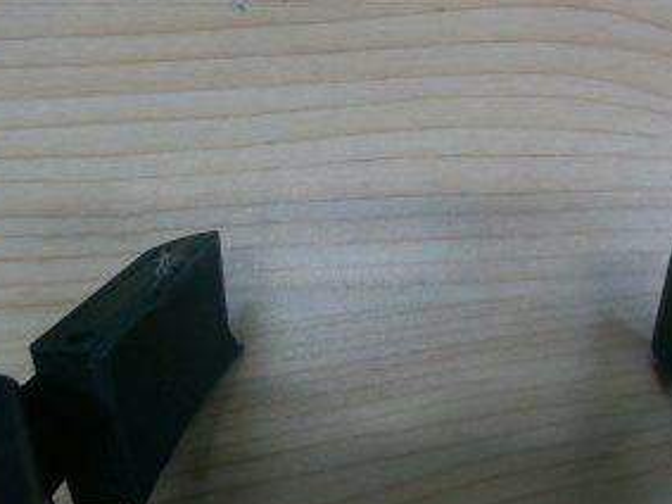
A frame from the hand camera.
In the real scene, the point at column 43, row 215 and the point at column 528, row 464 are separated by 11.4 cm, point to point.
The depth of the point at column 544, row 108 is 12.2 cm.
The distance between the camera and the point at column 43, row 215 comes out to 12.2 cm.
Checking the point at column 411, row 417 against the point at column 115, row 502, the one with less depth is the point at column 115, row 502.
